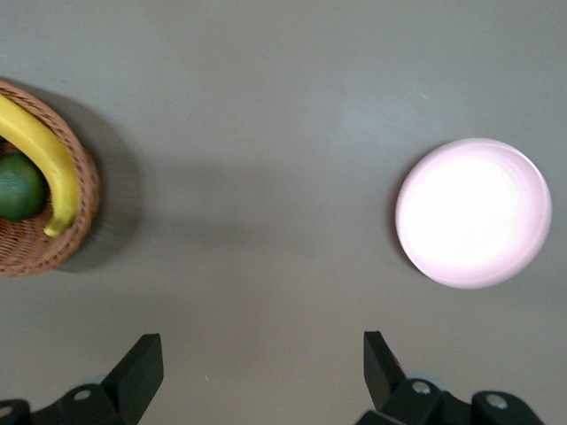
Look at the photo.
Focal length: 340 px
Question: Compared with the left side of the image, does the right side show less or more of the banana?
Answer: Less.

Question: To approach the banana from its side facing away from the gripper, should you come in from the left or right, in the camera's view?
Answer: Left.

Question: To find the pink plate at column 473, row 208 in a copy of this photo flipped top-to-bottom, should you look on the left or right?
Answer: Right.

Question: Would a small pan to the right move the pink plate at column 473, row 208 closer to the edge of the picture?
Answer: No.

